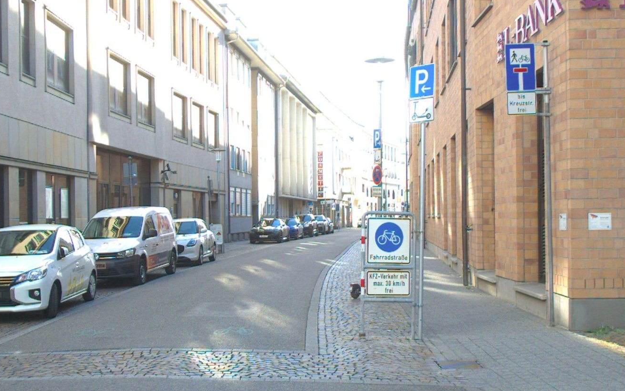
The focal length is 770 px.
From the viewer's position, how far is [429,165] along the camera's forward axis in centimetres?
3382

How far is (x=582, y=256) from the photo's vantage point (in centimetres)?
1022

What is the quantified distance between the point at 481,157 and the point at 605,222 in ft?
18.9

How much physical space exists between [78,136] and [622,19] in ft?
58.6

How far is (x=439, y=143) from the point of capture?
2710 centimetres

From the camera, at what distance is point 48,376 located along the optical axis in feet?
24.8

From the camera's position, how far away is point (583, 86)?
33.6ft

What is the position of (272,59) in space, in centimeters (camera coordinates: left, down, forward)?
(318, -1026, 6067)

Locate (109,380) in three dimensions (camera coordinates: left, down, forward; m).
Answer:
(1.93, 1.68, 7.20)

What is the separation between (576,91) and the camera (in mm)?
10280

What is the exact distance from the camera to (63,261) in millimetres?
12996

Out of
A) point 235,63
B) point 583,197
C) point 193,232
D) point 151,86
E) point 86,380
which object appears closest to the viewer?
point 86,380

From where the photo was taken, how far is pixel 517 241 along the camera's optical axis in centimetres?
1302

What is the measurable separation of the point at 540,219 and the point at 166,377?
7.69m

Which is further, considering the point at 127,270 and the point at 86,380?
the point at 127,270

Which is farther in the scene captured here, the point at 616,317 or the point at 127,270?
the point at 127,270

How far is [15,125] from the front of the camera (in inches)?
756

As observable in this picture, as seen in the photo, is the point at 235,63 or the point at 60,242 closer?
the point at 60,242

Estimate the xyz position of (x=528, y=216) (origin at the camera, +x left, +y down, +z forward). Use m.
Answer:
(-3.60, 0.34, 12.87)

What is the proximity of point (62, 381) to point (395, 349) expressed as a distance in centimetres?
411

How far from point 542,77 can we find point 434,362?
4.15 metres

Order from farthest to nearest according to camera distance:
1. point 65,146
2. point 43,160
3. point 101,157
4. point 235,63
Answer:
point 235,63, point 101,157, point 65,146, point 43,160

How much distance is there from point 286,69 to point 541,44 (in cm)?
5836
